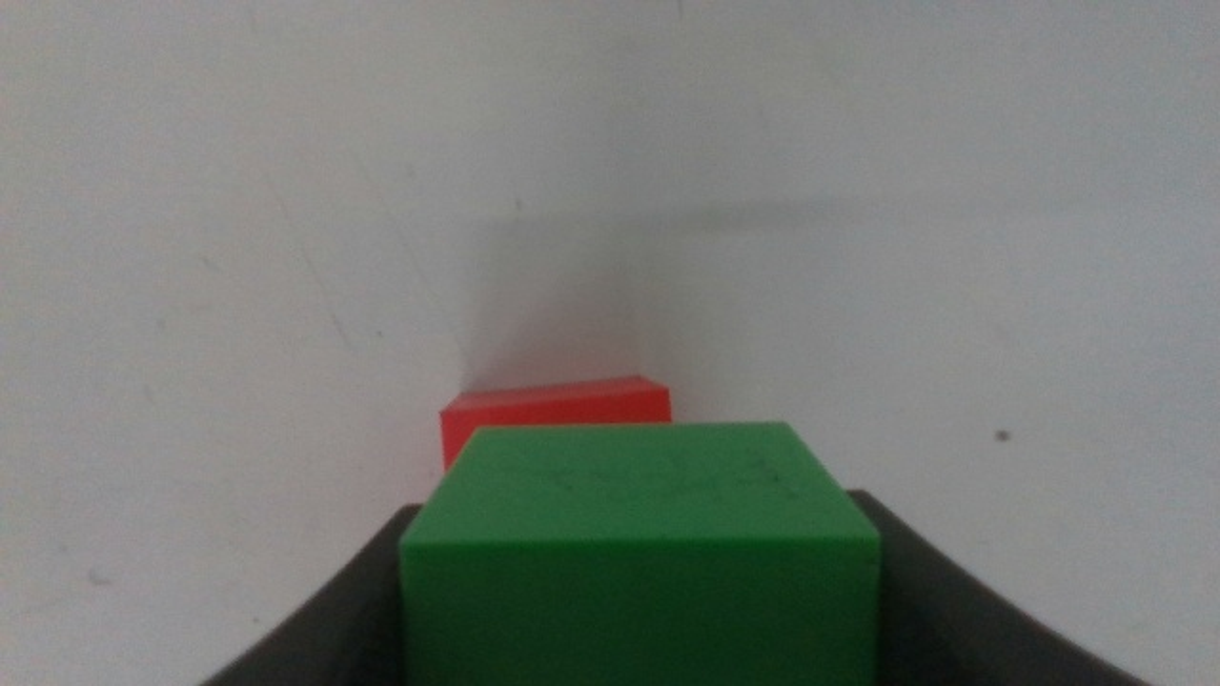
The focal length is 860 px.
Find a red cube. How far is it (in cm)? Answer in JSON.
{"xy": [612, 401], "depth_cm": 20.7}
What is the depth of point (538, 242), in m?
0.24
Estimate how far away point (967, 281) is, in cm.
25.0
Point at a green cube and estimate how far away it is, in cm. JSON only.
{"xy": [650, 553], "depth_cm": 9.5}
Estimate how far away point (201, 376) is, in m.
0.23
